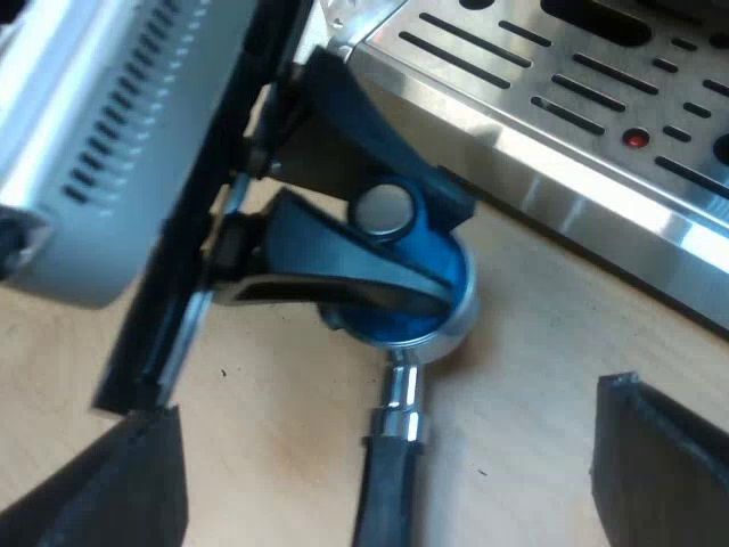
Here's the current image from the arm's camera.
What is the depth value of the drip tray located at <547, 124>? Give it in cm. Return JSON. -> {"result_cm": 30.4}
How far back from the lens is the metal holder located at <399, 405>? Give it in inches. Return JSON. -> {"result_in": 10.8}
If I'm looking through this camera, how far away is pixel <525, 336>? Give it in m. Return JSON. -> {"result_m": 0.317}
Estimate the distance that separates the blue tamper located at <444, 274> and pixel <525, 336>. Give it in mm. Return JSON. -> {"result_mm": 83}
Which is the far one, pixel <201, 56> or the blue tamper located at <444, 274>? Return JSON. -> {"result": "blue tamper located at <444, 274>"}
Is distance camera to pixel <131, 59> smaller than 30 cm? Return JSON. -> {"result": true}
